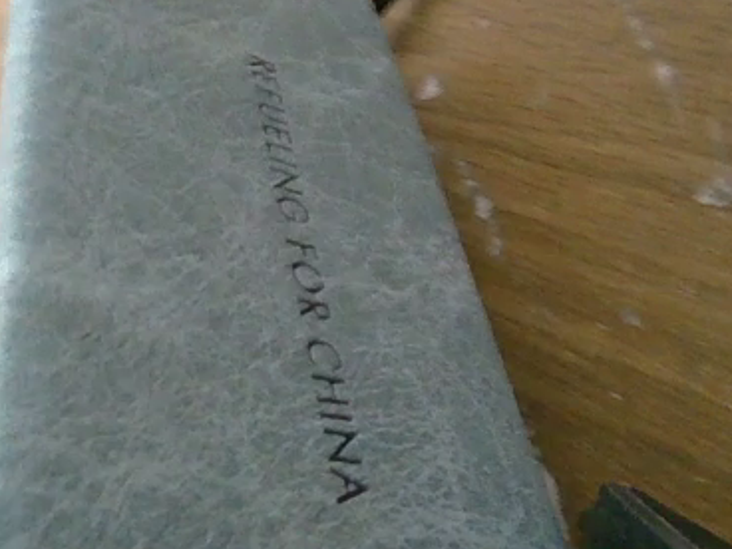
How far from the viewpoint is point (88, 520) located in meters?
0.071

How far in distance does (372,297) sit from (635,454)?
47 millimetres

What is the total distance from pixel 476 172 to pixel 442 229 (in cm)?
2.6

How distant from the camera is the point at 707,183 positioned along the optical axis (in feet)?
0.394

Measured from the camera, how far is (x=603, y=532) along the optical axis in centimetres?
9.5

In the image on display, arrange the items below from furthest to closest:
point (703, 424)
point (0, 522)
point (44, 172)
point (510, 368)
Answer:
point (510, 368)
point (703, 424)
point (44, 172)
point (0, 522)

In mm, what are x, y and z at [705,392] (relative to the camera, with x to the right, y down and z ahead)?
(48, 17, 116)

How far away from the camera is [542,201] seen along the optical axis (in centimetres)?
14.1

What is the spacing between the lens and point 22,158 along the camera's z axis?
0.305 ft

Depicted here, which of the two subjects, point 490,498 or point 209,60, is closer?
point 490,498

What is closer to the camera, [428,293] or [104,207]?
[104,207]

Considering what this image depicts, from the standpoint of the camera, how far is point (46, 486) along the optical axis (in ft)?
0.233

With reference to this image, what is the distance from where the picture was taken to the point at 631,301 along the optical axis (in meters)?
0.126

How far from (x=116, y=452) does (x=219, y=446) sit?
11 mm

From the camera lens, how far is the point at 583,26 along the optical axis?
14.0cm

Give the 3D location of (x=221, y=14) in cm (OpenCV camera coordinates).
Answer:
(-2.5, -4.6, 13.4)

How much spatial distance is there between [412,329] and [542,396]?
0.117ft

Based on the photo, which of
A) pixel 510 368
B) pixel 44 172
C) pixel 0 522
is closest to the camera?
pixel 0 522

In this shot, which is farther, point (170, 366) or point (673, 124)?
point (673, 124)

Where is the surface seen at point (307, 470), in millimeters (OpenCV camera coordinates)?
(-7, 22, 87)

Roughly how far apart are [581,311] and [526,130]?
0.117 feet

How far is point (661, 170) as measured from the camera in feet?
0.412
